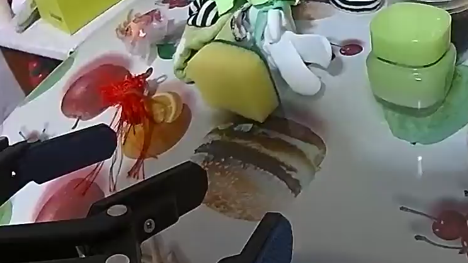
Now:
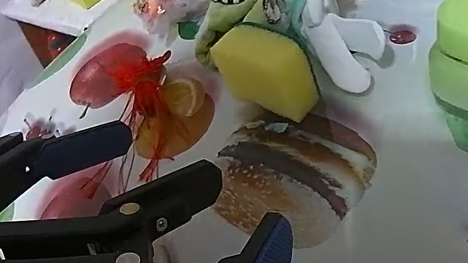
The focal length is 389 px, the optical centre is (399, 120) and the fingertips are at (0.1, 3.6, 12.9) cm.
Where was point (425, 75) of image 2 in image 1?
[367, 78]
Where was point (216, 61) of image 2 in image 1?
[191, 75]
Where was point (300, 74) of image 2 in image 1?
[263, 83]
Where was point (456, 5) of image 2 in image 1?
[386, 17]
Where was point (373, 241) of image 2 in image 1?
[322, 213]
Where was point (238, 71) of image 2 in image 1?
[210, 83]
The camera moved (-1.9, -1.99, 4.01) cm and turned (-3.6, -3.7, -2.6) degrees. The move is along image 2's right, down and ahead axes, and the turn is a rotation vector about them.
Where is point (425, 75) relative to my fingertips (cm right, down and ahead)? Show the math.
Same point in image 1: (367, 78)
Lens distortion: small
With the camera's turn undone = (367, 78) rotated by (3.6, 3.7, 2.6) degrees = (395, 52)
Disparity in x = 395 - 425 = -30 px
Pixels from centre = 395 - 399 = -4 px
Depth = (focal length · move right - pixels from centre · move ahead) / disparity = (389 · (-1.9) - (-4) · 4.01) / (-30) = (-739.1 - (-16.04)) / (-30) = -723.06 / (-30) = 24.1 cm
Right of the camera = (x - centre x) · depth / focal length = (425 - 399) · 24.1 / 389 = 1.6 cm
Down from the camera = (y - centre y) · depth / focal length = (75 - 120) · 24.1 / 389 = -2.8 cm
Offset = (right, down, depth) - fingertips = (1.6, -2.8, 24.1) - (0.1, 3.6, 12.9) = (1.5, -6.4, 11.2) cm
Would the fingertips close on that exact spot? no
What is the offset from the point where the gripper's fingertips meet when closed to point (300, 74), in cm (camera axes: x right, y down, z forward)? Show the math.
Same point in image 1: (263, 83)
Lens distortion: too large to triangulate
Estimated depth ≈ 20.9 cm
Right of the camera ≈ -5.5 cm
Down from the camera ≈ -2.5 cm
Offset = (right, down, depth) - fingertips = (-5.5, -2.5, 20.9) - (0.1, 3.6, 12.9) = (-5.6, -6.1, 8.0) cm
Would the fingertips close on that exact spot? no
